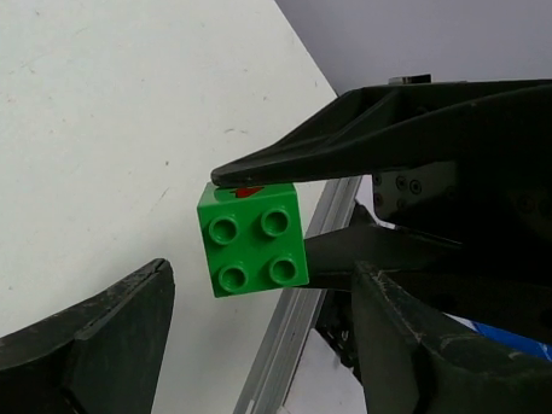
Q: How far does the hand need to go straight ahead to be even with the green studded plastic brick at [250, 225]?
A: 12 millimeters
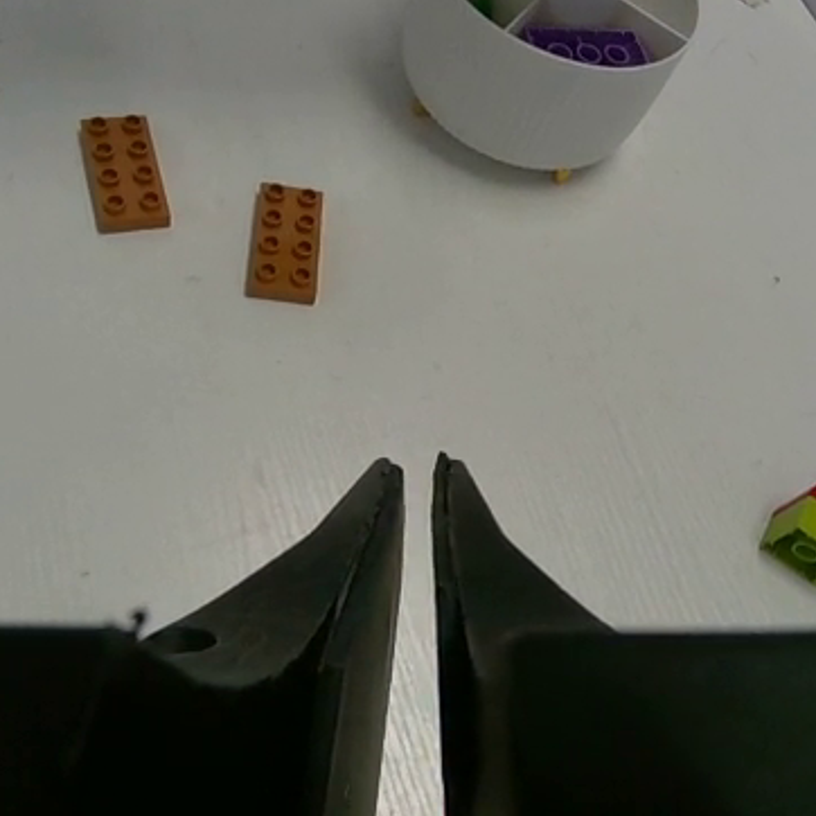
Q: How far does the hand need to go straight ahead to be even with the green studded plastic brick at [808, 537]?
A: 123 millimeters
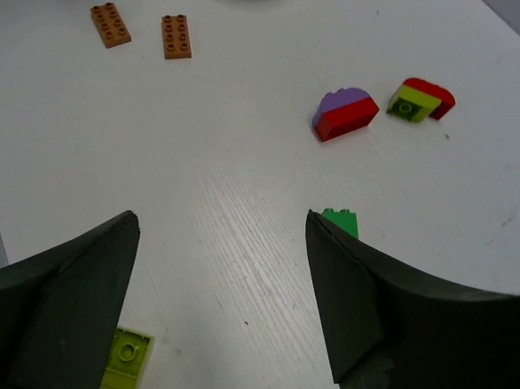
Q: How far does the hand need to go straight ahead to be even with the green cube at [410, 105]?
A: 238 millimeters
